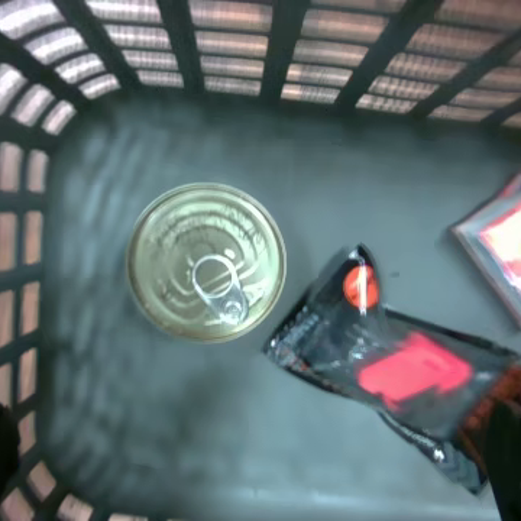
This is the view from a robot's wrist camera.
4 cm wide hole, the metal can pass or not
Answer yes or no.
Answer:
No.
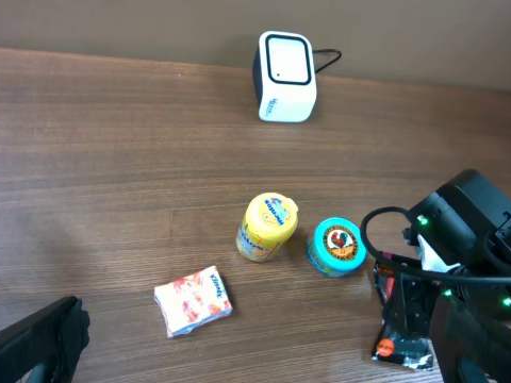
7.8 cm wide hole, the yellow bottle pass or not
Answer yes or no.
Answer:
Yes.
